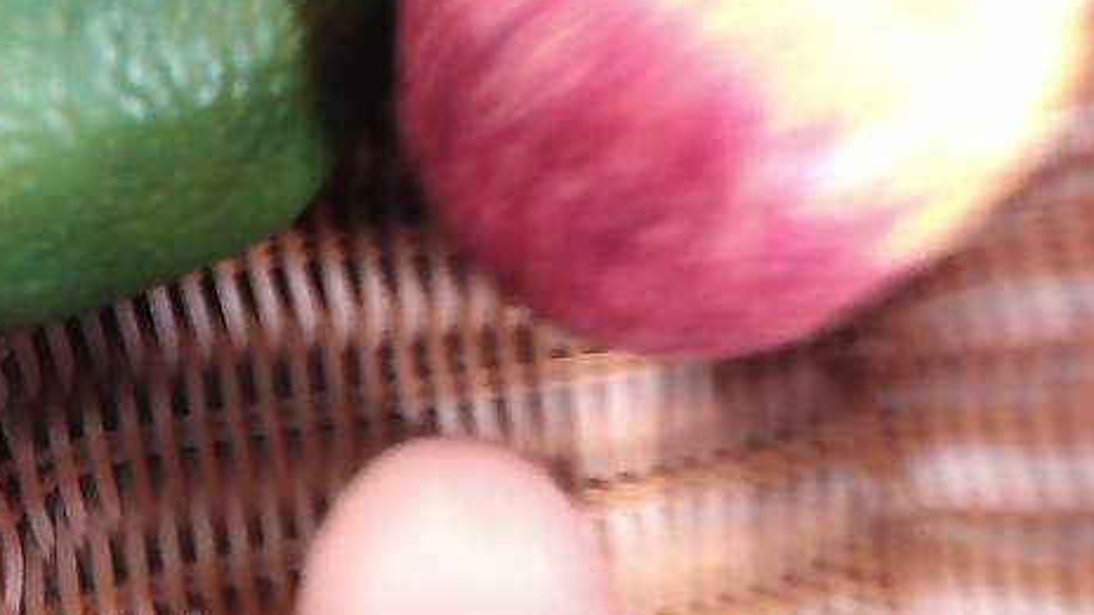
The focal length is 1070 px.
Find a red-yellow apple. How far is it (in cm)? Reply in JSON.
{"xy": [717, 93], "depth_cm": 9.1}
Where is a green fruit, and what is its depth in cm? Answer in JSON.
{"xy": [20, 90], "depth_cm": 10.8}
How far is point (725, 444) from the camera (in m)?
0.164
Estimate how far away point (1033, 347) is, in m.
0.133
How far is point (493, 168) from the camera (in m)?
0.102
